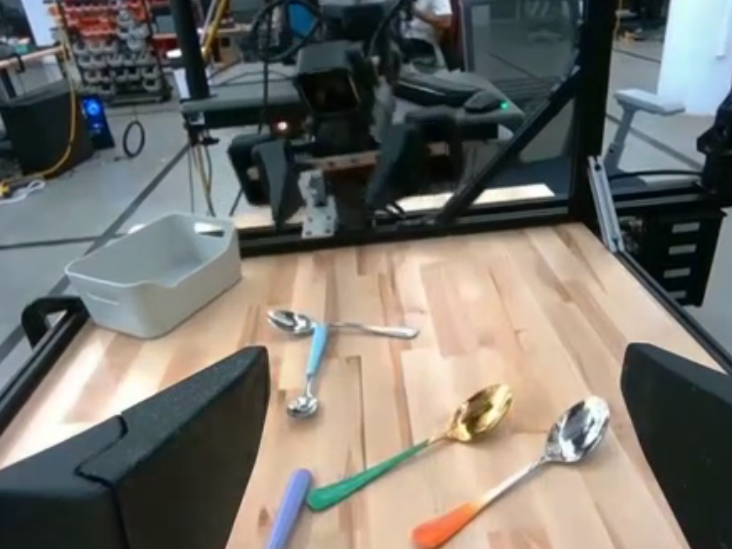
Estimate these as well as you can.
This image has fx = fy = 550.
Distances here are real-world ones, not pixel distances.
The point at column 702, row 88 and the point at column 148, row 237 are 13 ft apart.
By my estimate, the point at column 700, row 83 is 12 ft from the camera.
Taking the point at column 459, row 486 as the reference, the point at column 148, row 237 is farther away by 1 ft.
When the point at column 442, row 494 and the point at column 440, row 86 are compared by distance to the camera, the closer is the point at column 442, row 494.
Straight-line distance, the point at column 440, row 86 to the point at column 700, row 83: 10 ft.
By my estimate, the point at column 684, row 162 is 10 ft from the camera.
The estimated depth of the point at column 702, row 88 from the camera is 12 ft.
